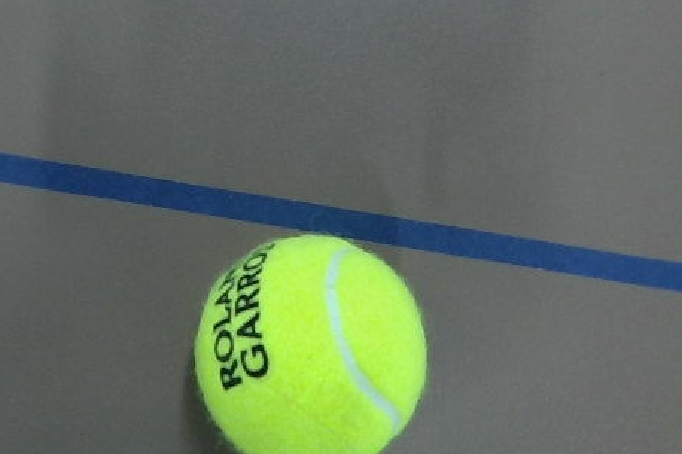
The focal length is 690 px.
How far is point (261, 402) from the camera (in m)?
0.18
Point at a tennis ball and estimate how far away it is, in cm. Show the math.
Position in the image: (310, 355)
Endpoints: (227, 272), (392, 437)
Apparent size = sqrt((392 - 227)^2 + (437 - 272)^2) = 233 px
True size ≈ 6.5 cm
Depth = focal length * true size / apparent size = 690 * 6.5 / 233 = 19.2 cm
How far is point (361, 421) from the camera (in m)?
0.18
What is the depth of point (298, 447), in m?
0.18
